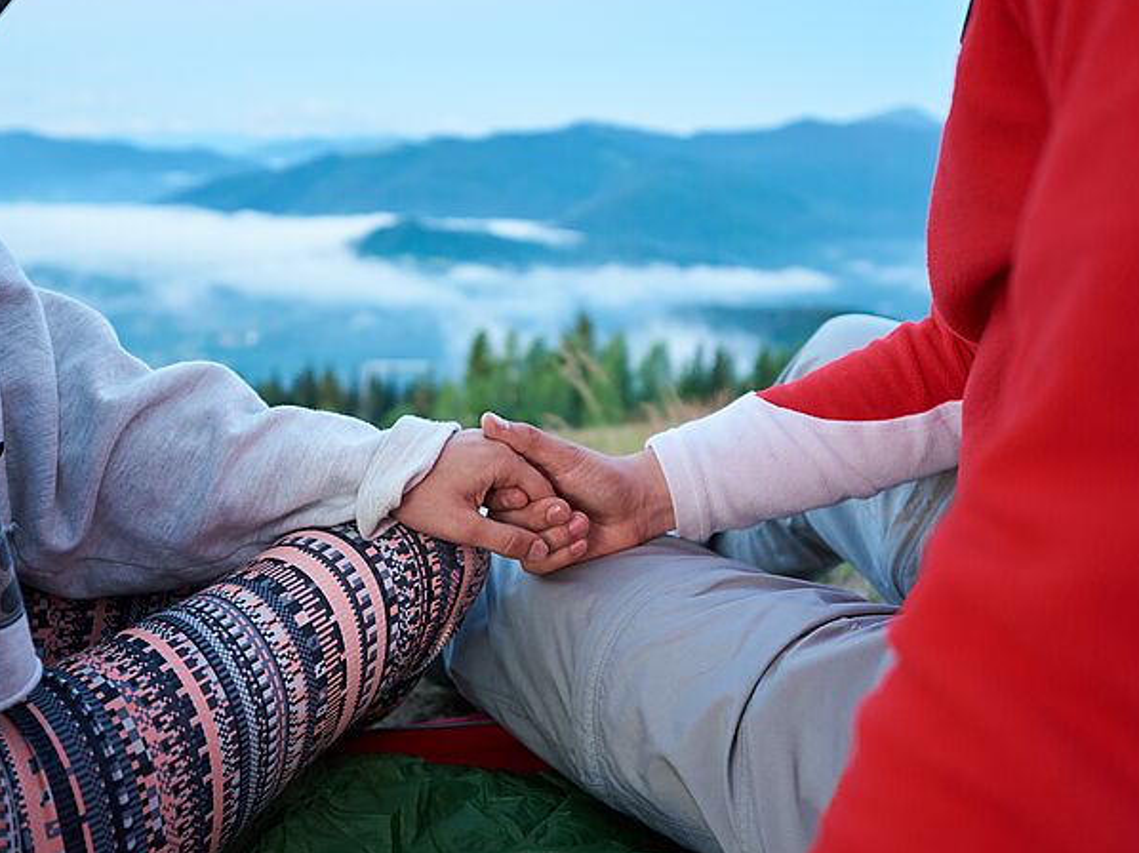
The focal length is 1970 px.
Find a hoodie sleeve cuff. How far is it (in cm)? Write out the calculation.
Position in the image: (399, 469)
Endpoints: (359, 532), (431, 421)
Span in the image = sqrt((431 - 359)**2 + (532 - 421)**2) = 132 px
Real span ~ 10.0 cm
Distance = focal length * real span / span in the image = 1970 * 10.0 / 132 = 149.2 cm
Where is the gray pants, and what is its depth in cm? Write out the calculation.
Position in the image: (705, 663)
Endpoints: (551, 760), (951, 492)
Span in the image = sqrt((951 - 551)**2 + (760 - 492)**2) = 481 px
Real span ~ 36.9 cm
Distance = focal length * real span / span in the image = 1970 * 36.9 / 481 = 151.1 cm
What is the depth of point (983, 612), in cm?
101.2
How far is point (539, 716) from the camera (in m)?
1.60
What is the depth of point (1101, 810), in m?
0.99
